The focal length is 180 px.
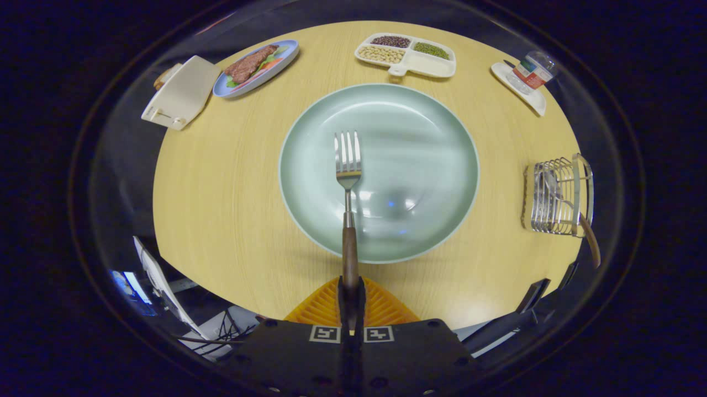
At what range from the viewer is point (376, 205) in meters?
0.179

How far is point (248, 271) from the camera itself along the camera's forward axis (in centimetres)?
19.7

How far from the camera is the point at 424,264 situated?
17.3 centimetres

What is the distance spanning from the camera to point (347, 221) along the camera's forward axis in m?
0.153

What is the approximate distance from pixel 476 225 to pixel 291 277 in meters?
0.231

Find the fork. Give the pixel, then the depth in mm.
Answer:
(348, 165), 174 mm

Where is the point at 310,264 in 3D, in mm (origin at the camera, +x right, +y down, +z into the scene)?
(-56, 82, 188)

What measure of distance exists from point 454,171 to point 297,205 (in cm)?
16.9

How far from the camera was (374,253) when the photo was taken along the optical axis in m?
0.167

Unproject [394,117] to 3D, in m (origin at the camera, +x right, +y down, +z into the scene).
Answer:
(0.040, -0.110, 0.177)

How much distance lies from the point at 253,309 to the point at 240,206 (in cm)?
19.3

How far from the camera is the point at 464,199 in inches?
6.17

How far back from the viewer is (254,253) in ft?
0.646

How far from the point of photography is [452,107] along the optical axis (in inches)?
7.01

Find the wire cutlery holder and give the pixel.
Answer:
[558, 196]

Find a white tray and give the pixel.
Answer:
(539,103)

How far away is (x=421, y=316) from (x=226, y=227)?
30.3 cm
